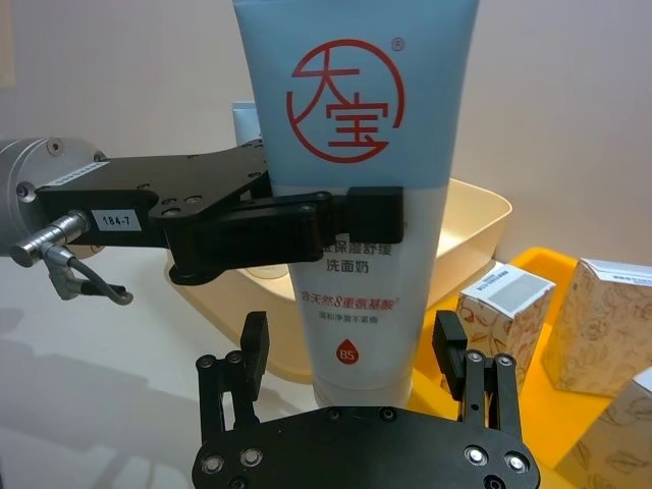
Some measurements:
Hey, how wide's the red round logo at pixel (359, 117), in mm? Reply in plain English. Width-wise, the red round logo at pixel (359, 117) comes in at 34 millimeters.
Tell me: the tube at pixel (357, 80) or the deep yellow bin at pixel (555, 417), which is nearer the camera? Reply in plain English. In this photo, of the tube at pixel (357, 80) and the deep yellow bin at pixel (555, 417), the one closer to the camera is the tube.
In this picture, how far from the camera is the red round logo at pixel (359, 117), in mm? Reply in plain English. From the lens, the red round logo at pixel (359, 117) is about 118 millimeters away.
